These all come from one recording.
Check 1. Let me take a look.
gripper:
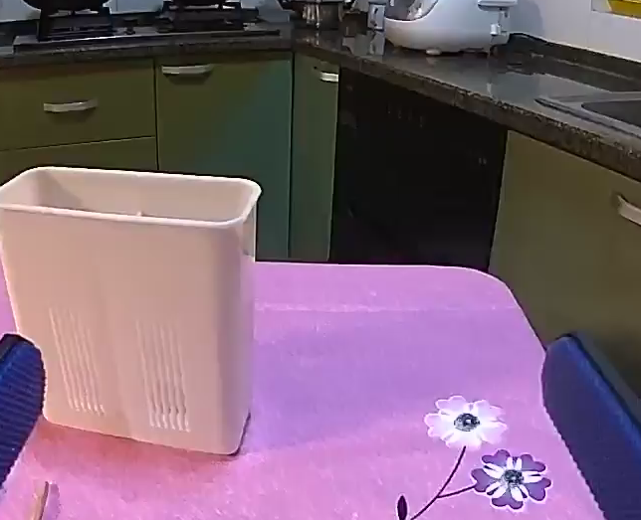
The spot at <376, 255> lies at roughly 144.4cm from the camera.
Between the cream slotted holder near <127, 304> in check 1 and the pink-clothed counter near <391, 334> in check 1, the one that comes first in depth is the cream slotted holder.
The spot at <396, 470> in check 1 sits 35.2cm from the camera.
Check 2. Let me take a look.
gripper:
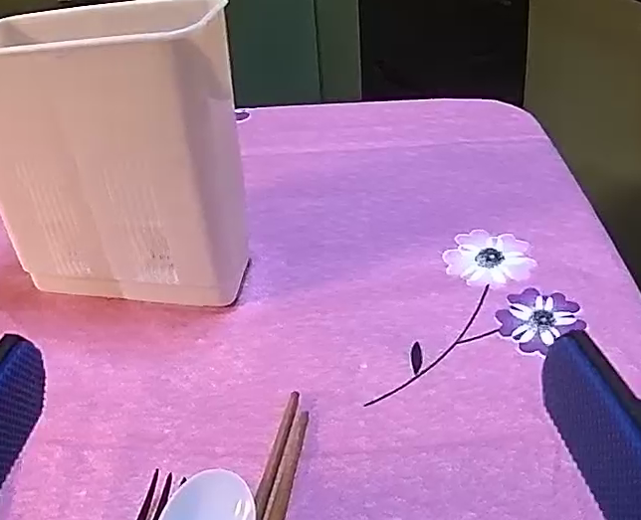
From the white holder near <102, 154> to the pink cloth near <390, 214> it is 19.2cm.
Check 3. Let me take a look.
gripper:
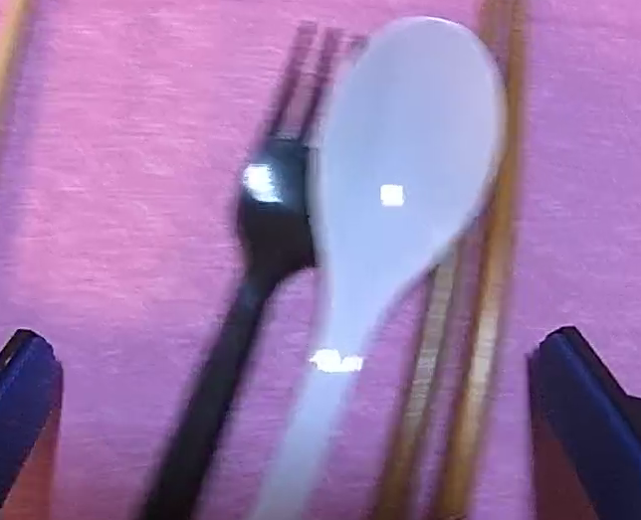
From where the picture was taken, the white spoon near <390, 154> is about 12.2cm away.
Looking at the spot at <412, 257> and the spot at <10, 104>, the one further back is the spot at <10, 104>.
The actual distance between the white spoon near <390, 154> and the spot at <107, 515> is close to 9.4cm.
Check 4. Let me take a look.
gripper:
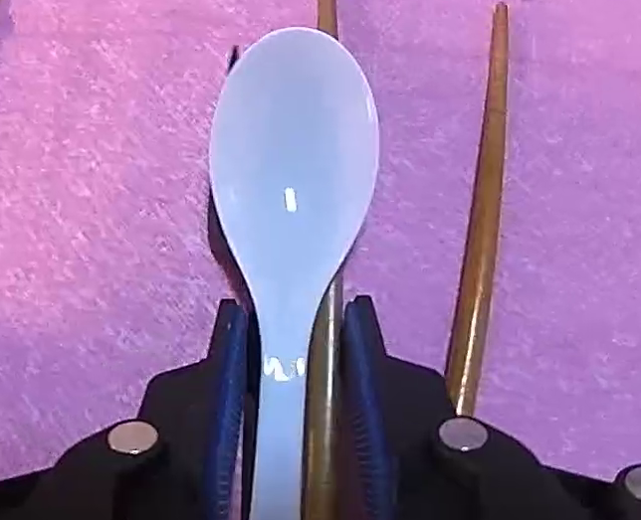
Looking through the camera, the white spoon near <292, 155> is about 13.2cm away.
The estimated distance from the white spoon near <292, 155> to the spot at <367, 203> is 2.0cm.
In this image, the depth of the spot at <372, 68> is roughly 16.0cm.
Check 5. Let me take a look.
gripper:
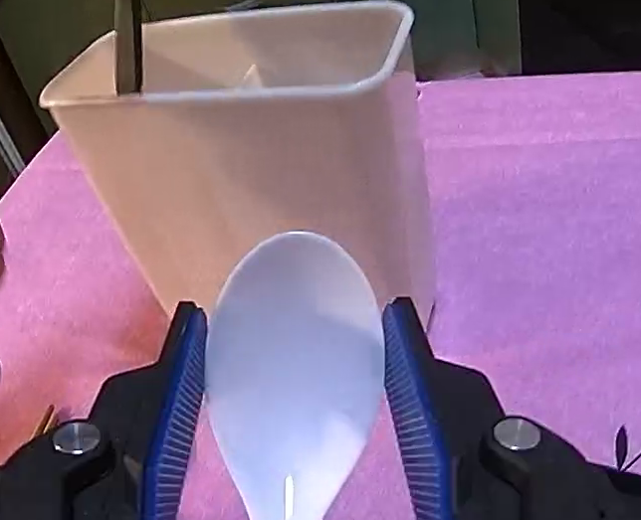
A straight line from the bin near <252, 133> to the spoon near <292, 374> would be 9.4cm long.
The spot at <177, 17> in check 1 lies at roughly 169.3cm from the camera.
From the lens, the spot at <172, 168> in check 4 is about 14.8cm away.
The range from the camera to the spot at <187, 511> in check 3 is 11.2cm.
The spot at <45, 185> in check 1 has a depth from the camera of 33.8cm.
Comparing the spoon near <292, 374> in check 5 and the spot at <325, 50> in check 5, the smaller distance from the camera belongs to the spoon near <292, 374> in check 5.
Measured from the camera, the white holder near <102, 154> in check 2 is 27.4cm away.
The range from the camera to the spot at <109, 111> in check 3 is 14.1cm.
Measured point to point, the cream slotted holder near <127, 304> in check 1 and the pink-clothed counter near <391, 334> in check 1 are 23.9cm apart.
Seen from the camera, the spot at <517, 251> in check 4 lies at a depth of 14.2cm.
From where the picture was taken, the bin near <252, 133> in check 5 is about 19.5cm away.
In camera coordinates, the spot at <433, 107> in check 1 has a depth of 113.0cm.
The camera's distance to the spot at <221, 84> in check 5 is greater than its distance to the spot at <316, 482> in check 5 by 12.7cm.
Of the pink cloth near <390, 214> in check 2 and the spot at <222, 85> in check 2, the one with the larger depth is the pink cloth near <390, 214> in check 2.
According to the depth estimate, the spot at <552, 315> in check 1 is 93.4cm from the camera.
